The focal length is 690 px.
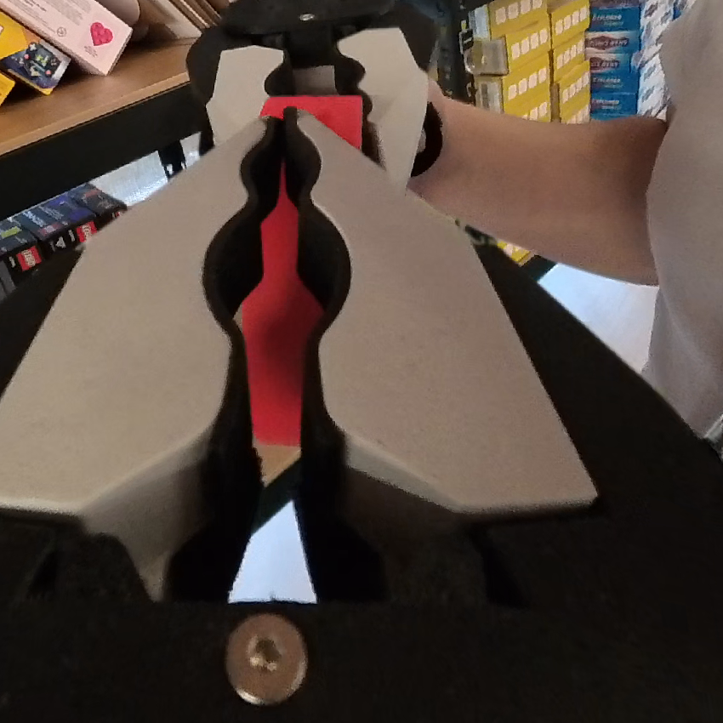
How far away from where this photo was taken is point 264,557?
5.064 feet

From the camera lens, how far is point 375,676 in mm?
57

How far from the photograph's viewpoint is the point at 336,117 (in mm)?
166

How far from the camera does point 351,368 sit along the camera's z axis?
8.1 cm

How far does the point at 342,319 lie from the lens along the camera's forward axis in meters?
0.086
